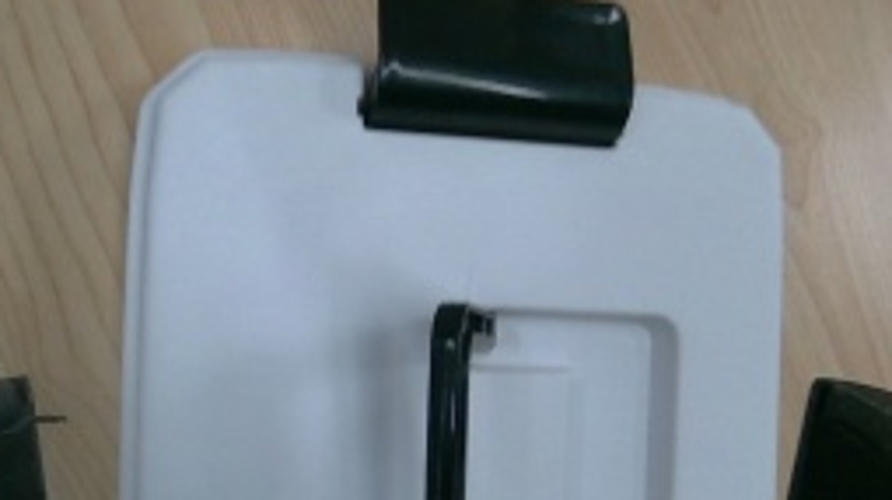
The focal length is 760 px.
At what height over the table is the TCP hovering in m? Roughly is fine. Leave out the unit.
0.11
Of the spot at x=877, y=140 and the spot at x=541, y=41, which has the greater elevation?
spot at x=541, y=41
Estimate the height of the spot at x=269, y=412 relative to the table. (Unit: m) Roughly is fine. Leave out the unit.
0.03
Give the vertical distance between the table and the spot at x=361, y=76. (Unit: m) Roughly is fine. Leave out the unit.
0.03
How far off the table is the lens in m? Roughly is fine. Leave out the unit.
0.21
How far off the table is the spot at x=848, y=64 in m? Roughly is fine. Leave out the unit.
0.00
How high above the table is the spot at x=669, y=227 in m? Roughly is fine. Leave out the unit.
0.03
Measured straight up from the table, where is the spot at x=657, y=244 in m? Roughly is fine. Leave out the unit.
0.03
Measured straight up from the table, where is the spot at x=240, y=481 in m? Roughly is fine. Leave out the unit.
0.03
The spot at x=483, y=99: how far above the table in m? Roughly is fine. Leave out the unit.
0.04
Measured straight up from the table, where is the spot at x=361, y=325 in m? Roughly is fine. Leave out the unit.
0.03
